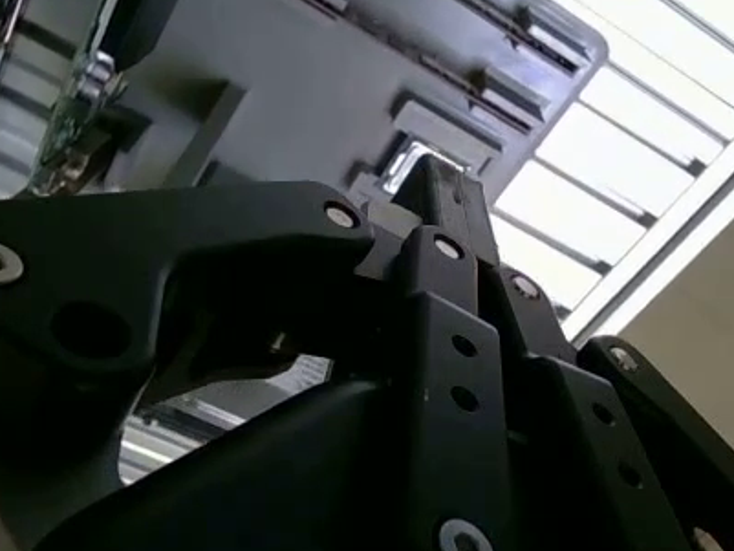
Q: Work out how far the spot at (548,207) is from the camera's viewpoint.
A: 0.398 m
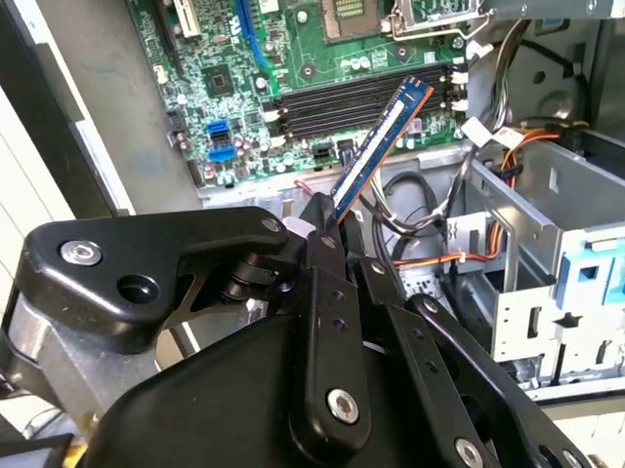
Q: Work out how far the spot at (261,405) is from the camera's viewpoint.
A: 0.064 m
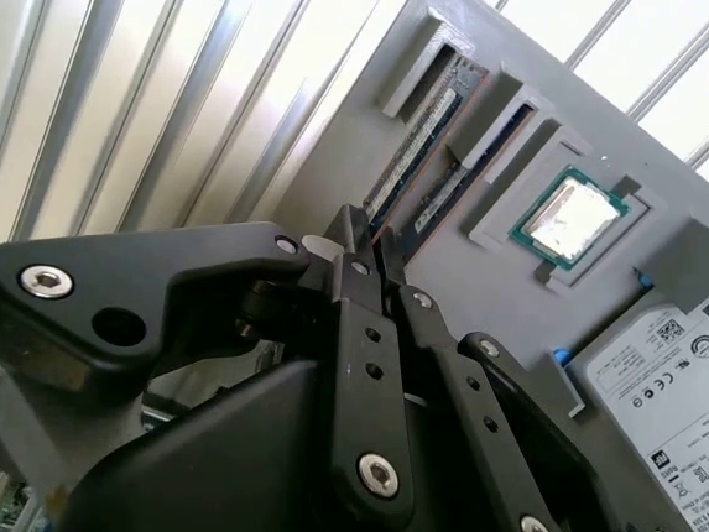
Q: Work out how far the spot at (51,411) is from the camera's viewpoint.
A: 0.061 m
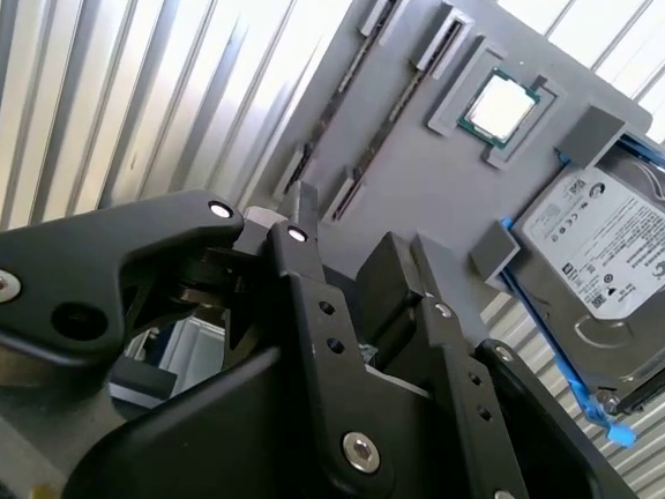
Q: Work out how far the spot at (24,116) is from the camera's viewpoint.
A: 0.289 m
